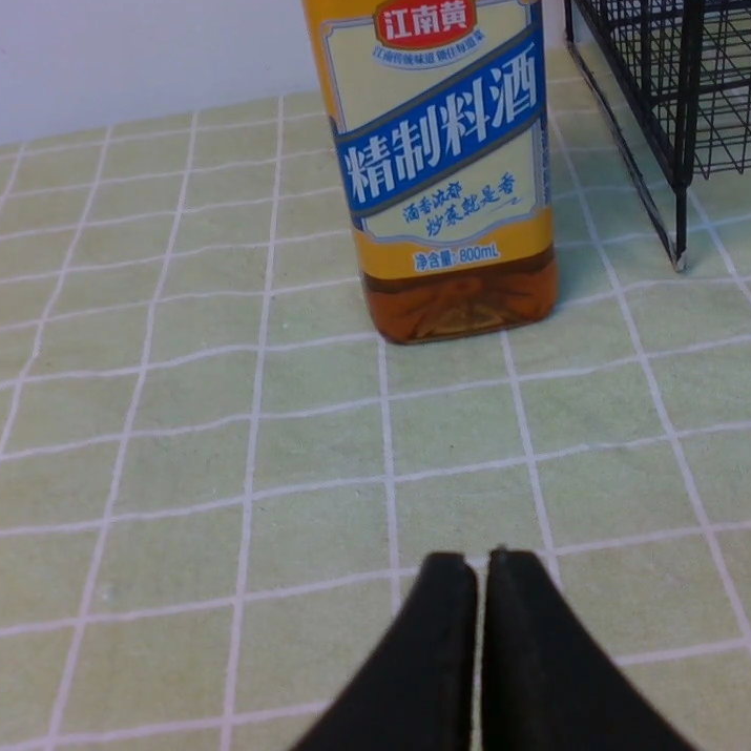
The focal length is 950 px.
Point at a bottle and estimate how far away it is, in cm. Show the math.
Location: (429, 59)
Edges: (339, 170), (548, 158)
Size in pixels = sqrt((548 - 339)^2 + (170 - 158)^2) = 209 px
True size: about 7.2 cm
Depth = focal length * true size / size in pixels = 950 * 7.2 / 209 = 32.7 cm
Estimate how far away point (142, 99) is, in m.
0.533
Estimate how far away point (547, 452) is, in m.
0.317
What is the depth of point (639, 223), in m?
0.411
